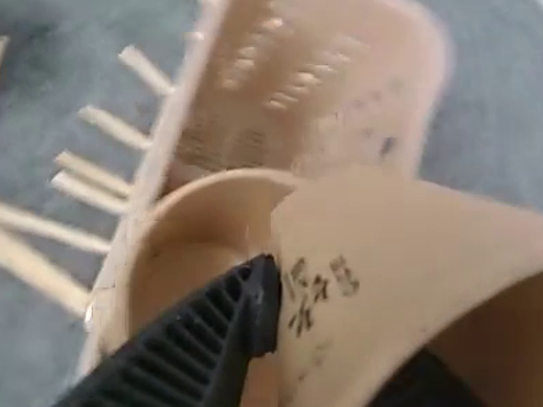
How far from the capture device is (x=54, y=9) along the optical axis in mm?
332

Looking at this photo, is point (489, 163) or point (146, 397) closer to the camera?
point (146, 397)

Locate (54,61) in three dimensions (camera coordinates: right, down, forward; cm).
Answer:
(-11.1, -7.3, 32.9)

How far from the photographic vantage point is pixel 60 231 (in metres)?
0.320

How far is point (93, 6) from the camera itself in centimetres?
33.8

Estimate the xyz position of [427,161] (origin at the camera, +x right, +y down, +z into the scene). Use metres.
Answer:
(0.098, -0.026, 0.392)

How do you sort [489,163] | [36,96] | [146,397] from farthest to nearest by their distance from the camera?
1. [489,163]
2. [36,96]
3. [146,397]

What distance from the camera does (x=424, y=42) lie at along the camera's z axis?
23.9 centimetres

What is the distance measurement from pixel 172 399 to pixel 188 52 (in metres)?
0.281

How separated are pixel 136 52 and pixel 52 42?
0.042 m

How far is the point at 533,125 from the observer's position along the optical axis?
422mm

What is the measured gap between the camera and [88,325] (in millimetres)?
320

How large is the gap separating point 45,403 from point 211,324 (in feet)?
0.748

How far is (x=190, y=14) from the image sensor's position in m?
0.354

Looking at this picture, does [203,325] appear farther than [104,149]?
No

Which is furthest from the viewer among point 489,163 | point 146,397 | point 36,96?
point 489,163

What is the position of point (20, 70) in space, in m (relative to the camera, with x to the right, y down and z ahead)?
(-0.126, -0.067, 0.324)

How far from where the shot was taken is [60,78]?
0.329 m

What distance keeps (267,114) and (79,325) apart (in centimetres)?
14.6

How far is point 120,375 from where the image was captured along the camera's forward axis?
0.323 feet

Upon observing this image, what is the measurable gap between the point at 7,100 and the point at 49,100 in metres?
0.019
